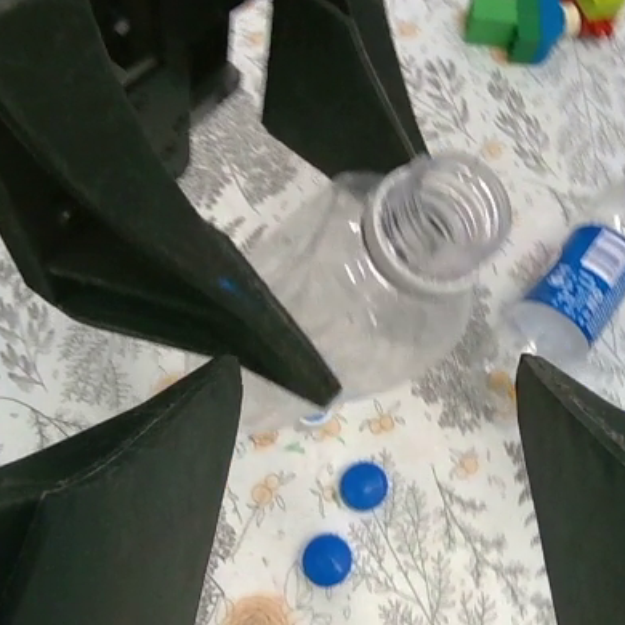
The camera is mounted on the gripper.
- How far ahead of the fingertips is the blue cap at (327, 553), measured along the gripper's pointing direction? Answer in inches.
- Something like 1.5 in.
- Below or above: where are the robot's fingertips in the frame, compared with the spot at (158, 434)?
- In the frame, the robot's fingertips are above the spot at (158, 434).
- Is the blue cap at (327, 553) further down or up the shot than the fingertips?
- The blue cap at (327, 553) is further down in the shot.
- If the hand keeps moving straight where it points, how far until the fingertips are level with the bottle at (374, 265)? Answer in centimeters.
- Something like 1.8 cm.
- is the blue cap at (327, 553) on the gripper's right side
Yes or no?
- no
